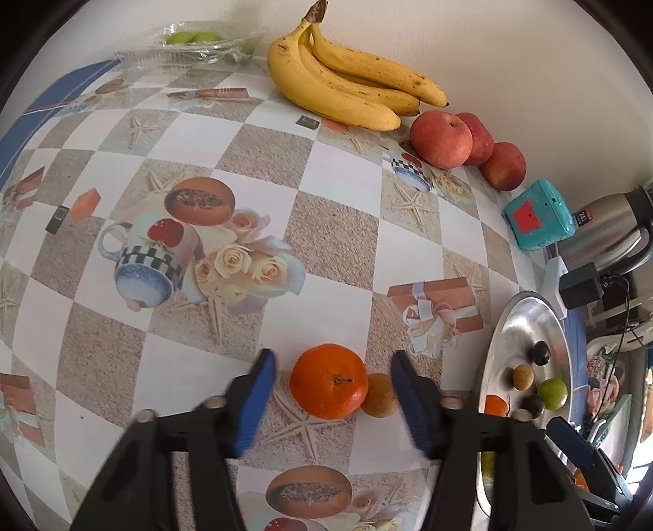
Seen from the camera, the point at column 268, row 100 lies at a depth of 20 centimetres.
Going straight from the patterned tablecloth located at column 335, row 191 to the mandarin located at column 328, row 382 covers 14 centimetres.
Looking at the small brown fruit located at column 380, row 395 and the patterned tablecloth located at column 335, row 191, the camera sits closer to the small brown fruit.
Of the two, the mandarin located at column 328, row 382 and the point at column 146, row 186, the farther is the point at column 146, row 186.
